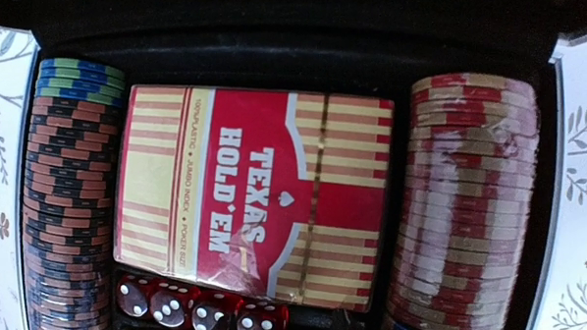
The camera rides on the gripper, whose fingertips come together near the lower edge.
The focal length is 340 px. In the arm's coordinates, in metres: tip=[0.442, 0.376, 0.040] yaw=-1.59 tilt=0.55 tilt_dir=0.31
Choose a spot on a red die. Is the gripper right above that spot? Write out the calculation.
Red die: pixel (262, 320)
Where the gripper would land: (289, 319)
Offset right in the picture ≈ -0.008 m
Offset up in the picture ≈ 0.000 m
Picture right, in the arm's axes = (cos(yaw), sin(yaw)) = (cos(-1.59), sin(-1.59)) = (-0.019, -1.000)
Picture up, in the arm's axes = (-sin(yaw), cos(yaw)) = (1.000, -0.019)
Move = offset right × picture right + offset up × picture up = -0.008 × (-0.019, -1.000) + 0.000 × (1.000, -0.019) = (0.000, 0.008) m
New position = tip + move = (0.442, 0.376) + (0.000, 0.008) = (0.442, 0.384) m
Distance to move = √(0.000² + 0.008²) = 0.008 m
Lined up (within 0.02 m)? 0.008 < 0.02, so yes
